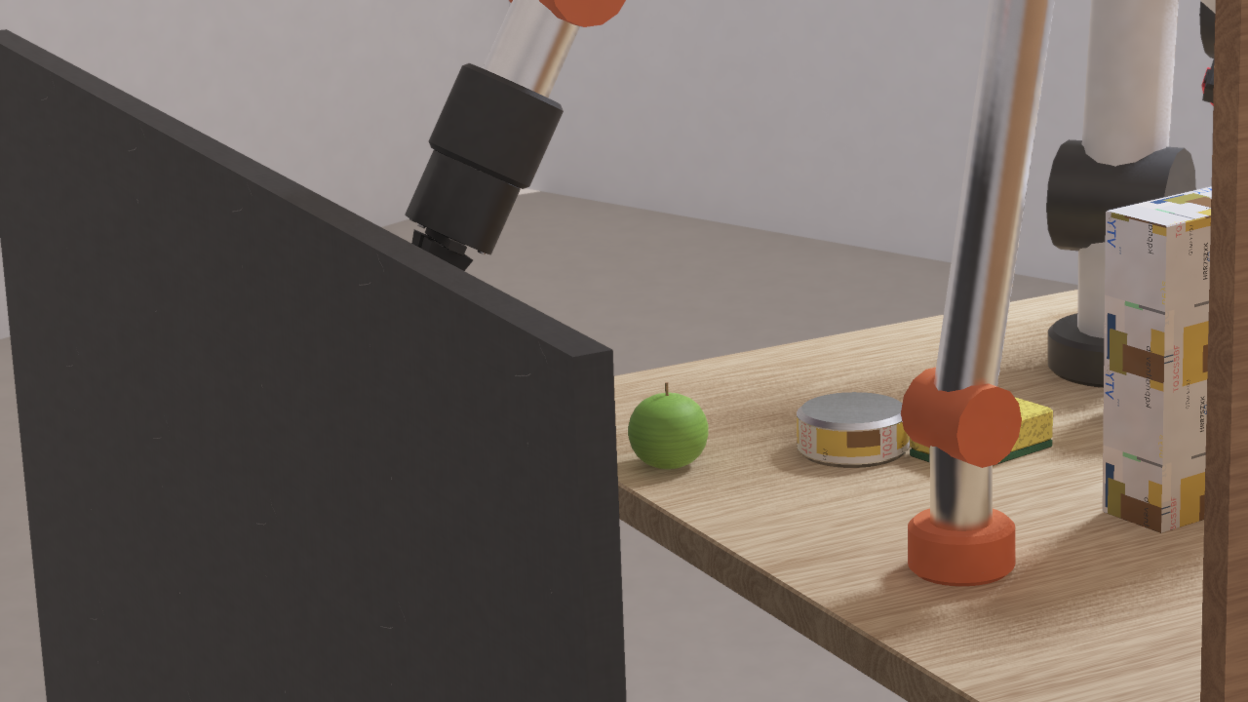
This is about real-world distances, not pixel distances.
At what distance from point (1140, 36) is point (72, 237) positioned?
860mm

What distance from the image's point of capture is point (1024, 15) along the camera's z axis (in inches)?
74.74

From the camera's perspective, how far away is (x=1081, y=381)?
2.378 meters

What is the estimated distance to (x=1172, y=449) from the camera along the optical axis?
6.690 ft

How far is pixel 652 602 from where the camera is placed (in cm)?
452.8

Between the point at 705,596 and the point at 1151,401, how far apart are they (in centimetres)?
254.5

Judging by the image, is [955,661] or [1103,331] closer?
[955,661]

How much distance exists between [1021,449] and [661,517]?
0.286 metres

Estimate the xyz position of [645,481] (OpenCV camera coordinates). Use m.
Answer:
(0.016, 0.097, 2.197)

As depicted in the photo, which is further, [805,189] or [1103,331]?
[805,189]

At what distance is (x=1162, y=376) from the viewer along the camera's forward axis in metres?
2.019

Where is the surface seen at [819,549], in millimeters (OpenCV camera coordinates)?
(135, 137, 2047)

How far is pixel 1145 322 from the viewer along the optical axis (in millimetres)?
2023

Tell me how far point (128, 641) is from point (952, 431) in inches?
23.34

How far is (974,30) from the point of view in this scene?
617.0cm

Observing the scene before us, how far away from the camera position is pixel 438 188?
168.5cm

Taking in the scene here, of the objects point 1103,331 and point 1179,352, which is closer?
point 1179,352
